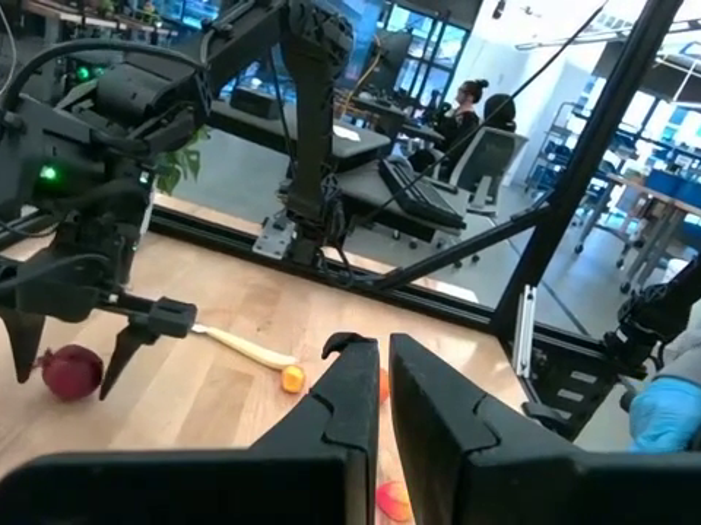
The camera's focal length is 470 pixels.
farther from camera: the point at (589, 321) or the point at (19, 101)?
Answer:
the point at (589, 321)
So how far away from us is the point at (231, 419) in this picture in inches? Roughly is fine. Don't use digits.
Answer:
eighteen inches
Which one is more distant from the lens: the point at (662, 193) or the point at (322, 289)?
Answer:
the point at (662, 193)
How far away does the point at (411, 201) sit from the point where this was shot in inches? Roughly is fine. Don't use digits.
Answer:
forty-four inches
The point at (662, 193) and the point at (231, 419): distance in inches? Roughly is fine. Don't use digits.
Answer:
one hundred eighty-nine inches
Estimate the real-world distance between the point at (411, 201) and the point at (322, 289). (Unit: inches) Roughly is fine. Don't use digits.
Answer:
eighteen inches
